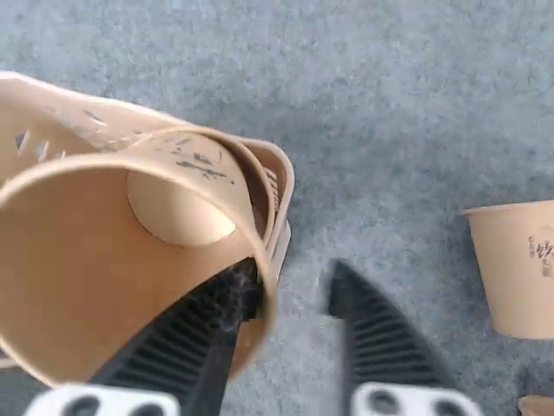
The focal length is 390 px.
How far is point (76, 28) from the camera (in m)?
0.383
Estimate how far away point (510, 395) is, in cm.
28.7
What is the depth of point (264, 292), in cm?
12.1
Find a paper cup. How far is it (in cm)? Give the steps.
Pixel: (512, 236)
Edge pixels: (509, 204), (509, 334)
Apparent size = 334 - 204 = 130 px
True size: about 8.8 cm
Depth = focal length * true size / apparent size = 390 * 8.8 / 130 = 26.4 cm
